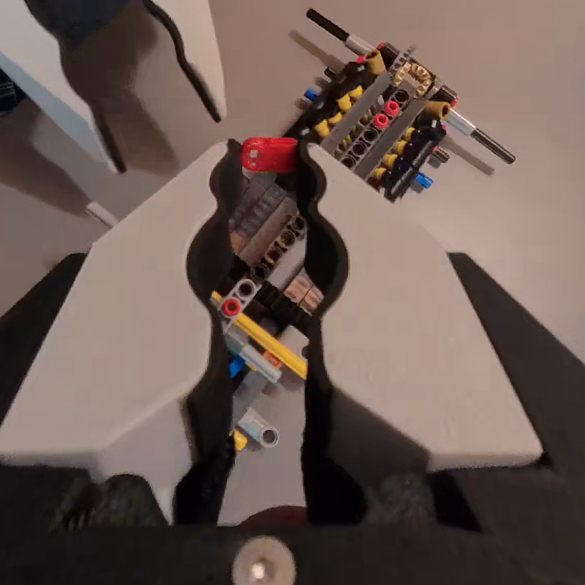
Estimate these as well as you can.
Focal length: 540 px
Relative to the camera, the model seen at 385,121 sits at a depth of 21.3 centimetres.
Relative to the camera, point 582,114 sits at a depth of 26.9 centimetres.
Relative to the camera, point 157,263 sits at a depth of 9.1 centimetres.
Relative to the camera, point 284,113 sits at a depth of 24.3 centimetres.
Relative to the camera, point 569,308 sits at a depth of 25.0 centimetres.
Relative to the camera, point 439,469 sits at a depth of 6.8 centimetres.
